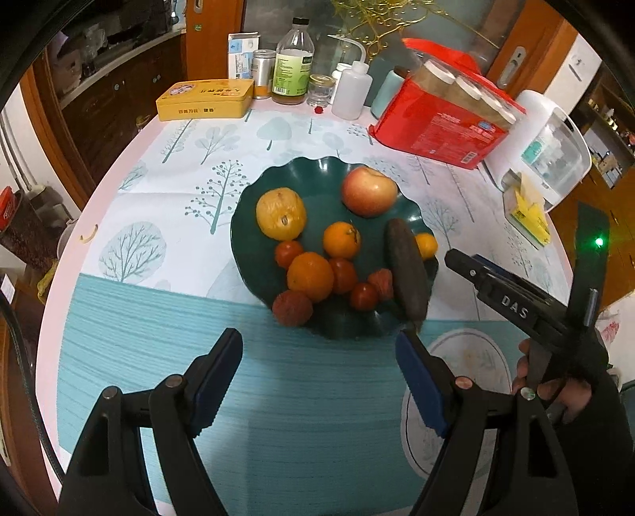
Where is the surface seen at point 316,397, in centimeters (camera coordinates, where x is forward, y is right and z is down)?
(20.8, 0.1, 12.1)

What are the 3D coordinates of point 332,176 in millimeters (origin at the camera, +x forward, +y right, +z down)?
(318, 23, -128)

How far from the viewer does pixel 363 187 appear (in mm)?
263

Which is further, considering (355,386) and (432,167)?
(432,167)

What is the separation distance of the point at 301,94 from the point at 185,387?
53.0 centimetres

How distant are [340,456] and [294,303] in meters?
0.159

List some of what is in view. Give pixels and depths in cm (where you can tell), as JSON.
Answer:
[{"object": "small orange", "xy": [427, 246], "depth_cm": 26.9}, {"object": "yellow fruit", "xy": [281, 214], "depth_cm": 23.4}, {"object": "dark green scalloped plate", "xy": [254, 199]}, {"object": "round placemat", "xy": [468, 357], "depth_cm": 25.5}, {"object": "blackened banana", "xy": [407, 274], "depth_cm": 22.4}, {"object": "apple", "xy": [369, 191], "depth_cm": 26.3}]

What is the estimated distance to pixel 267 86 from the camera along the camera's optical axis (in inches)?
15.75

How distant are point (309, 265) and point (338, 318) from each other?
60 mm

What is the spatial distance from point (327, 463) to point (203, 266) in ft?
0.784

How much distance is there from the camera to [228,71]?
0.379 meters

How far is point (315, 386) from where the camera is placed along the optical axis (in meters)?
0.213

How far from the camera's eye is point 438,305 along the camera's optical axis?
28.0 cm

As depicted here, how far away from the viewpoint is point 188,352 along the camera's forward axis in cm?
20.1

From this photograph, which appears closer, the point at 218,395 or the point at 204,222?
the point at 218,395

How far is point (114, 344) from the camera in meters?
0.182

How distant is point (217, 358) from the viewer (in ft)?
0.290
